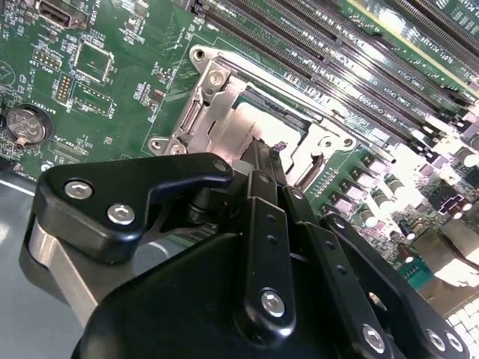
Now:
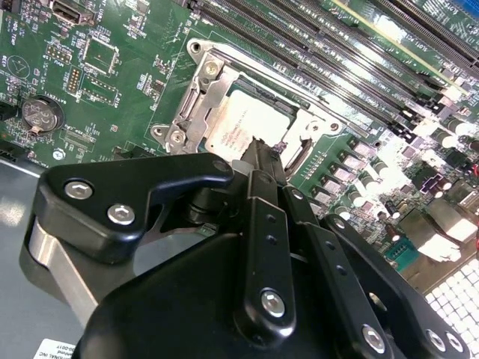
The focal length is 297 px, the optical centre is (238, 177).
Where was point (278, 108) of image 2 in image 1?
[288, 122]
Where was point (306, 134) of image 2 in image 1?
[318, 150]
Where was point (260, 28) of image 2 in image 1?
[270, 34]
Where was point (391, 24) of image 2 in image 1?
[415, 33]
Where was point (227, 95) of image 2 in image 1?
[233, 107]
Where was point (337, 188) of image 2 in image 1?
[349, 207]
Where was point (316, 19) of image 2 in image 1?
[333, 27]
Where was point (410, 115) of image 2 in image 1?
[431, 131]
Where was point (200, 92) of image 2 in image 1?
[204, 103]
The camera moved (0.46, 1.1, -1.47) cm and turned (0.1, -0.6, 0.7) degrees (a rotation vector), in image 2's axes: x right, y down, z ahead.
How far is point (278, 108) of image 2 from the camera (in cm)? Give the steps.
In image 1: (288, 122)
Lens distortion: small
With the camera's turn undone = (288, 122) rotated by (-0.1, 0.6, -0.7) degrees = (291, 122)
Parallax in y = 122 - 108 = 14 px
Pixels from centre = 122 - 177 = -55 px
Depth = (focal length * move down - pixels from centre * move ahead) / parallax = (297 * 1.1 - (-55) * (-1.47)) / 14 = (326.7 - 80.85) / 14 = 245.85 / 14 = 17.6 cm
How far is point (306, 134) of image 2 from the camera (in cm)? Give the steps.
In image 1: (318, 150)
Lens distortion: small
With the camera's turn undone = (318, 150) rotated by (-0.1, 0.6, -0.7) degrees = (321, 149)
Parallax in x = 321 - 306 = 15 px
Pixels from centre = 321 - 238 = 83 px
Depth = (focal length * move right - pixels from centre * move ahead) / parallax = (297 * 0.46 - 83 * (-1.47)) / 15 = (136.62 - (-122.01)) / 15 = 258.63 / 15 = 17.2 cm
